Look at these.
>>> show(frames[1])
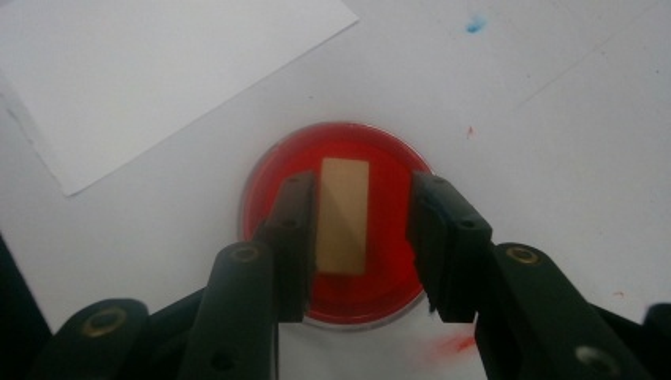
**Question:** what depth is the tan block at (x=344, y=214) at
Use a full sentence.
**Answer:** The tan block at (x=344, y=214) sits 0.092 m from the camera.

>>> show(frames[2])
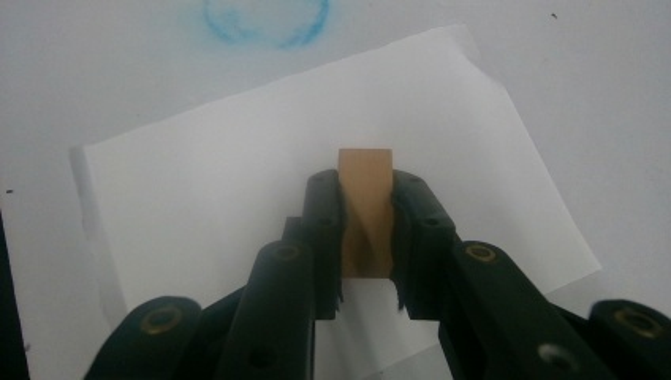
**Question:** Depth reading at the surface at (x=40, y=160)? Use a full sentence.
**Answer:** From the lens, the surface at (x=40, y=160) is about 0.115 m away.

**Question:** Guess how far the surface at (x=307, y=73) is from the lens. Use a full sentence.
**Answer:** From the viewpoint of this photo, the surface at (x=307, y=73) is 0.126 m away.

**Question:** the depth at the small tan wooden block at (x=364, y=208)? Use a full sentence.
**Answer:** The small tan wooden block at (x=364, y=208) lies at roughly 0.091 m from the camera.

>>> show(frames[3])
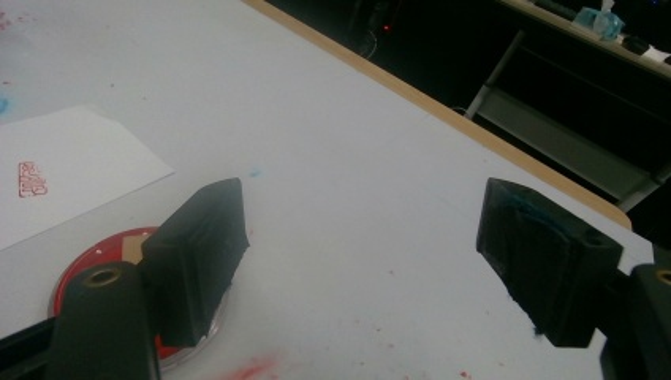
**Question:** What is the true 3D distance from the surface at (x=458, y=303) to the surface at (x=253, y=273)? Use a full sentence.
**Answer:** Measured point to point, the surface at (x=458, y=303) and the surface at (x=253, y=273) are 0.143 m apart.

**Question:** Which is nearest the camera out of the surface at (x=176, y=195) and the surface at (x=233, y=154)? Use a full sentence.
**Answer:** In the depth comparison of the surface at (x=176, y=195) and the surface at (x=233, y=154), the closer one is the surface at (x=176, y=195).

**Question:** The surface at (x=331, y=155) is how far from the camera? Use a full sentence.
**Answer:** The surface at (x=331, y=155) sits 0.322 m from the camera.

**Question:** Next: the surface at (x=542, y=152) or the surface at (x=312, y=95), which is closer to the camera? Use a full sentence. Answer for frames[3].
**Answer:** Between the surface at (x=542, y=152) and the surface at (x=312, y=95), the lens is nearest to the surface at (x=312, y=95).

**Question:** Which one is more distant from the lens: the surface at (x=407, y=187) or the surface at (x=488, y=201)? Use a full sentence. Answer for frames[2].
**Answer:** From the camera's viewpoint, the farther of the surface at (x=407, y=187) and the surface at (x=488, y=201) is the surface at (x=488, y=201).

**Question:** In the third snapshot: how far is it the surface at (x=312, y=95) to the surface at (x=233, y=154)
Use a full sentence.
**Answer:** The direct distance between the surface at (x=312, y=95) and the surface at (x=233, y=154) works out to 0.146 m.

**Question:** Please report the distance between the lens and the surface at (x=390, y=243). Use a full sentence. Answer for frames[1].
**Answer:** The surface at (x=390, y=243) has a depth from the camera of 0.127 m.

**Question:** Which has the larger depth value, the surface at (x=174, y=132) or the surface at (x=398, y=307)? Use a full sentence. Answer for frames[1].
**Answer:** Of the surface at (x=174, y=132) and the surface at (x=398, y=307), the one sitting further away is the surface at (x=174, y=132).

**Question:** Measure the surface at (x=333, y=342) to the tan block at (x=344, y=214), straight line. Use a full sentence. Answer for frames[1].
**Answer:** The distance separating the surface at (x=333, y=342) and the tan block at (x=344, y=214) is roughly 0.062 m.

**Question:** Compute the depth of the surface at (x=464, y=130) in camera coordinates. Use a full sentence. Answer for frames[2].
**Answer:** The surface at (x=464, y=130) lies at roughly 0.124 m from the camera.

